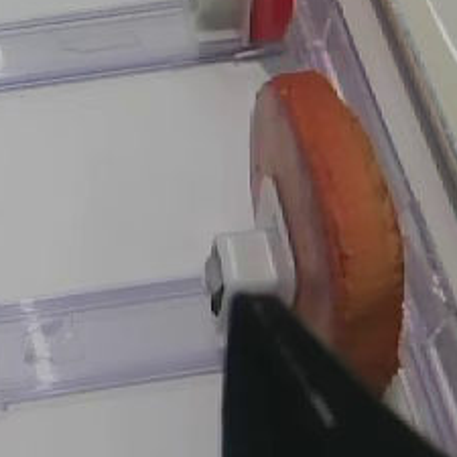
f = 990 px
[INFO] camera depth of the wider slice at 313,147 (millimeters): 256
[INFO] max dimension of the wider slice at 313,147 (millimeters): 87
